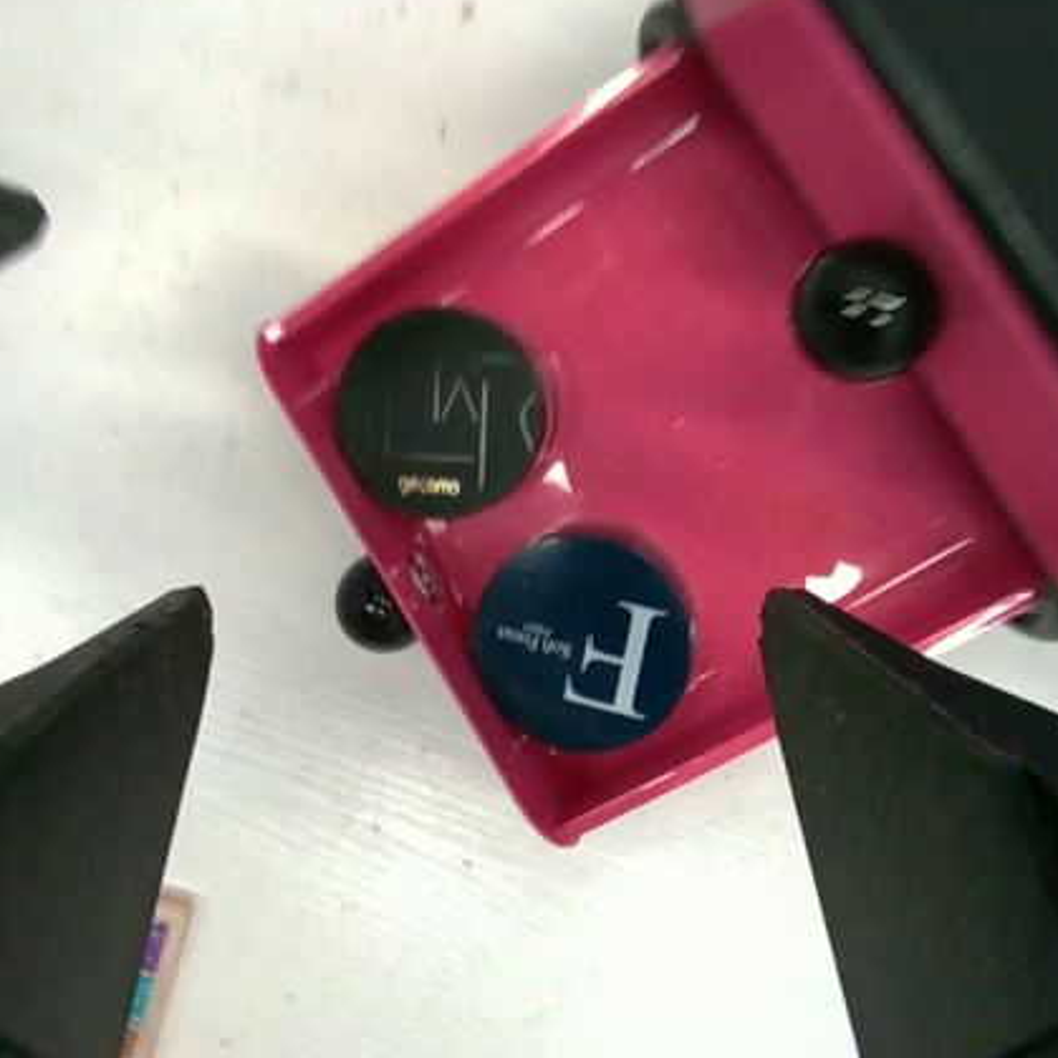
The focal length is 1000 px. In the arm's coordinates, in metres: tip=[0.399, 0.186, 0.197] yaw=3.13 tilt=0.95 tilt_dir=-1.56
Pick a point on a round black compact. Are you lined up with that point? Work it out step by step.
Round black compact: pixel (445, 412)
Going straight down, the gripper lands at: (503, 592)
Gap right in the image ≈ -0.016 m
Gap up in the image ≈ 0.051 m
Image right, in the arm's axes = (cos(yaw), sin(yaw)) = (cos(3.13), sin(3.13)) = (-1.000, 0.012)
Image up, in the arm's axes = (-sin(yaw), cos(yaw)) = (-0.012, -1.000)
Move = gap right × image right + gap up × image up = -0.016 × (-1.000, 0.012) + 0.051 × (-0.012, -1.000) = (0.015, -0.051) m
Goal = tip + move = (0.399, 0.186) + (0.015, -0.051) = (0.414, 0.135) m
Length of the move = √(0.015² + (-0.051)²) = 0.053 m
Lined up (within 0.02 m)? 0.053 ≥ 0.02, so no
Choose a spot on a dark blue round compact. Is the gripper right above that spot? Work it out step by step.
Dark blue round compact: pixel (584, 635)
Going straight down, the gripper lands at: (503, 592)
Gap right in the image ≈ 0.023 m
Gap up in the image ≈ -0.012 m
Image right, in the arm's axes = (cos(yaw), sin(yaw)) = (cos(3.13), sin(3.13)) = (-1.000, 0.012)
Image up, in the arm's axes = (-sin(yaw), cos(yaw)) = (-0.012, -1.000)
Move = gap right × image right + gap up × image up = 0.023 × (-1.000, 0.012) + (-0.012) × (-0.012, -1.000) = (-0.023, 0.012) m
Goal = tip + move = (0.399, 0.186) + (-0.023, 0.012) = (0.376, 0.198) m
Length of the move = √((-0.023)² + 0.012²) = 0.026 m
Lined up (within 0.02 m)? 0.026 ≥ 0.02, so no
